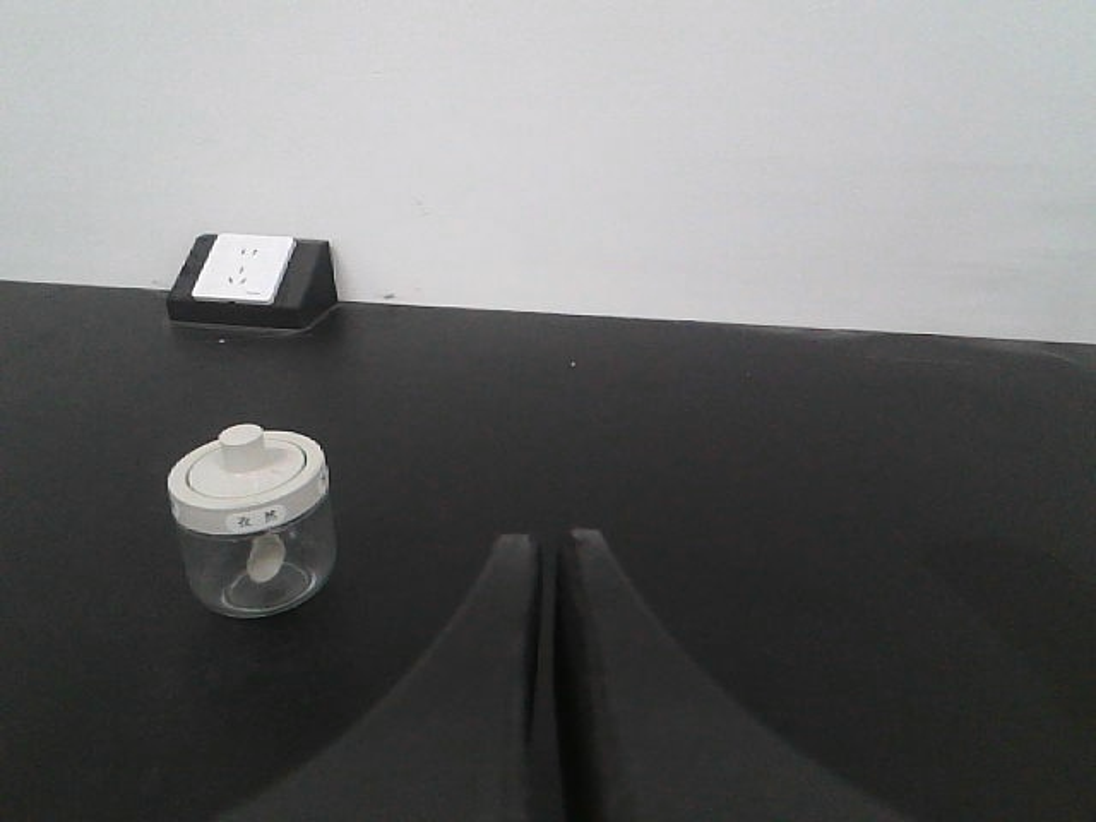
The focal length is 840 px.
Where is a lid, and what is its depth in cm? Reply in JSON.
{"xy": [249, 480], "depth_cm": 44.0}
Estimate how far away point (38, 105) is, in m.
0.883
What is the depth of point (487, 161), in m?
0.830
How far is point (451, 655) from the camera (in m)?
0.087
